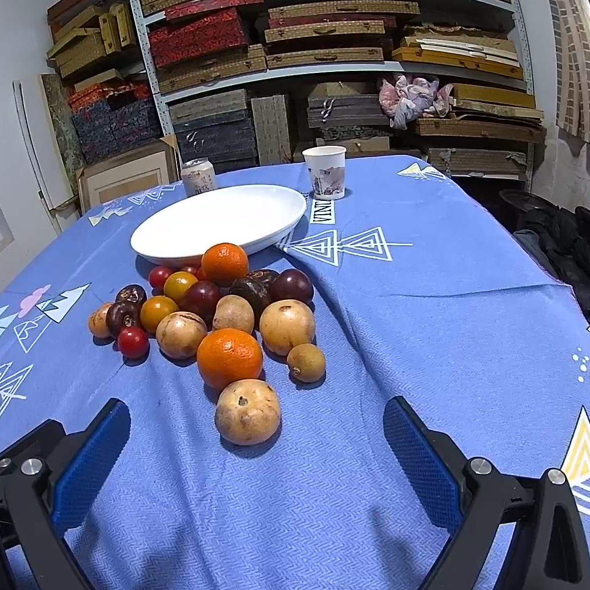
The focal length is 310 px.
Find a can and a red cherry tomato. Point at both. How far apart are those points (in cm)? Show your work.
Can: at (197, 172), depth ~ 54.0 cm
Red cherry tomato: at (132, 340), depth ~ 26.7 cm
Difference across the image ~ 28.8 cm
Depth difference = 54.0 - 26.7 = 27.3 cm
Total distance = sqrt(difference across the image**2 + depth difference**2) = sqrt(28.8**2 + 27.3**2) = 39.7 cm
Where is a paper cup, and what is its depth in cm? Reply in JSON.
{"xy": [325, 160], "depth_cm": 44.6}
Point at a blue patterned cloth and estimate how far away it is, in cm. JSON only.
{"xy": [310, 524], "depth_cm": 14.2}
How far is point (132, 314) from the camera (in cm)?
29.7
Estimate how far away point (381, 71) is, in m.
1.017
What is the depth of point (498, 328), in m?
0.216
